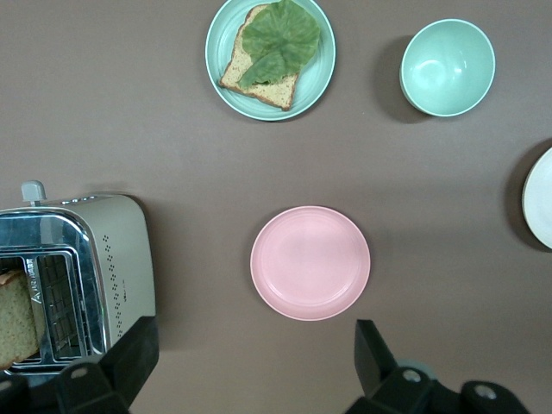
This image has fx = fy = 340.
Question: Along the camera axes (x right, y down, z forward), how far is the toaster from the camera in each direction? Give signed values in cm.
Answer: (-24.0, 4.8, 40.4)

Question: Please state where the leaf is relative to the camera as three numbers (x, y, z) in cm, using axes x right, y down, z forward.
Answer: (0.3, -26.3, 50.8)

